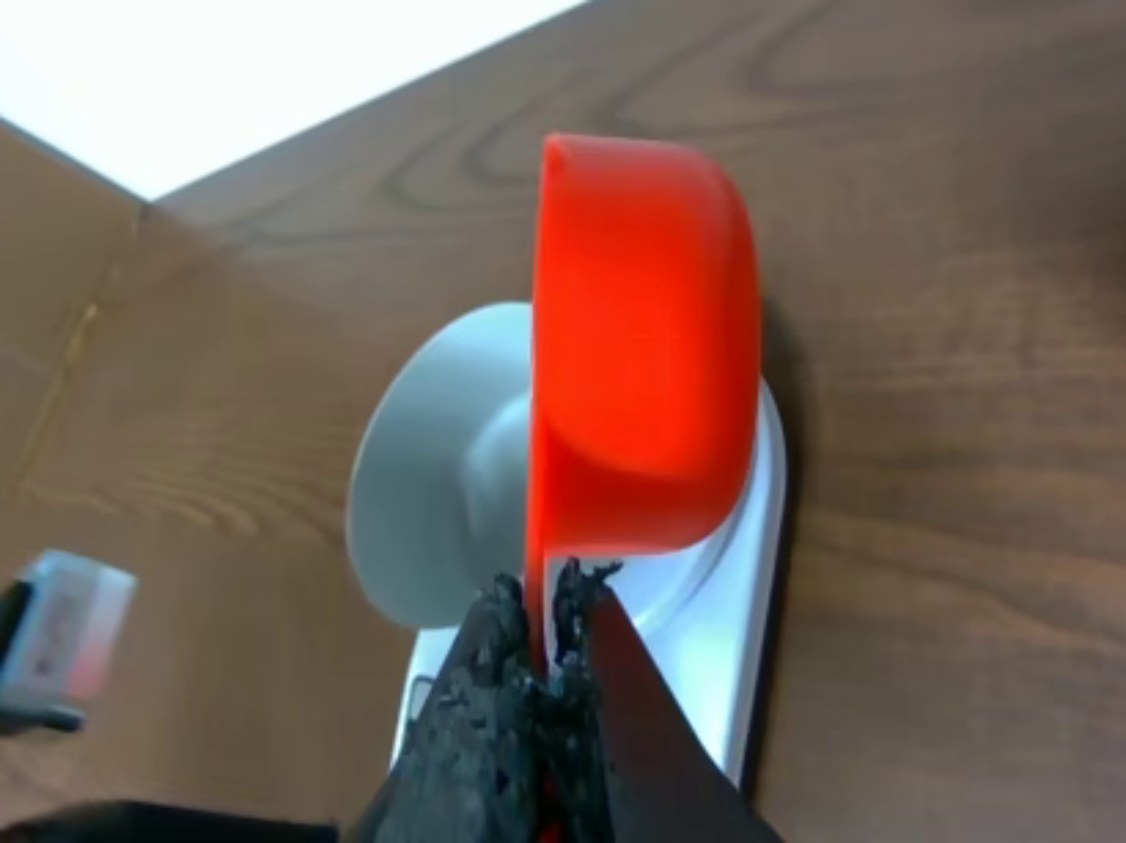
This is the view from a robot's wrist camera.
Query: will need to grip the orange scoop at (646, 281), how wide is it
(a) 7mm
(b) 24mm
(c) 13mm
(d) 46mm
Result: b
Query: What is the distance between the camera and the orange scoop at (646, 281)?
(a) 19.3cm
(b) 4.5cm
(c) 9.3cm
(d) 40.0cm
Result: c
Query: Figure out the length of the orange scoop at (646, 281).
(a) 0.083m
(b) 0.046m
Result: b
